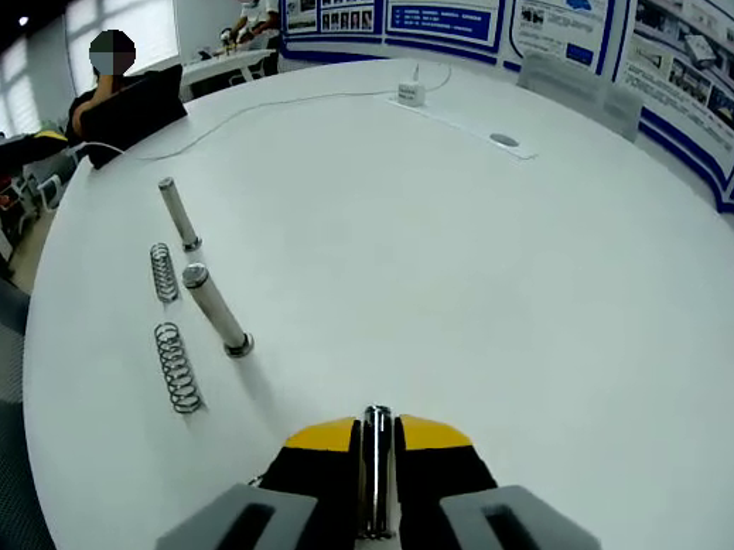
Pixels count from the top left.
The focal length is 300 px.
The distance between the lens and the pin near 374,471 is ten centimetres.
Measured from the camera, the spot at 372,30 sits behind the spot at 144,354 by two hundred six centimetres.
Of the spot at 526,369 and the spot at 577,136, the one sitting further away is the spot at 577,136.
The distance between the lens and the spot at 331,332 is fifteen centimetres.
